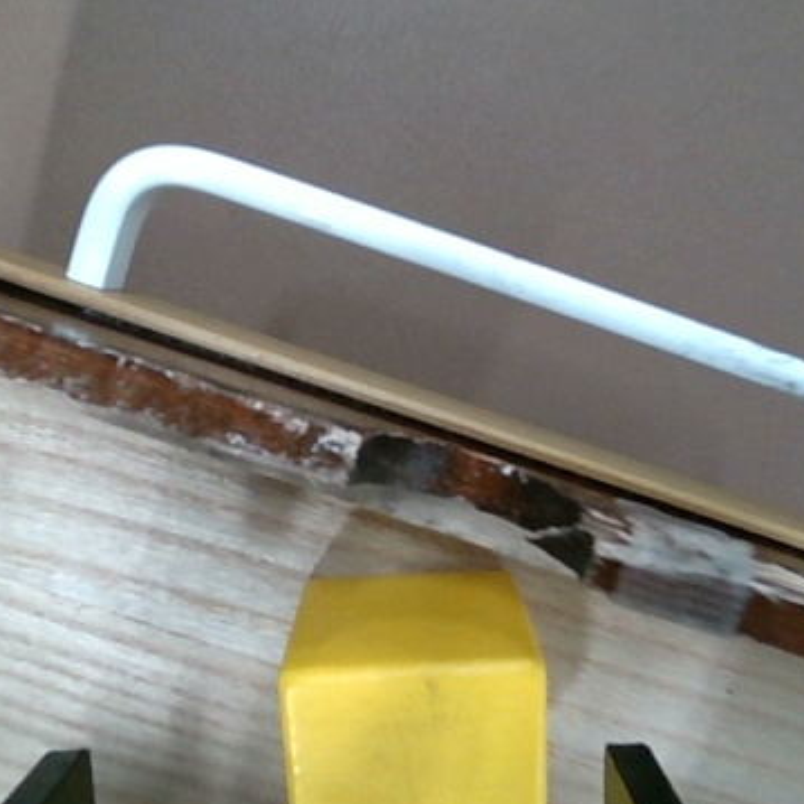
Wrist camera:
In the end effector's own frame, reaching the handle located at column 516, row 287 takes a move of 3.1 cm right, 8.9 cm up and 0.5 cm forward.
The block located at column 415, row 733 lies roughly 1.7 cm from the fingertips.
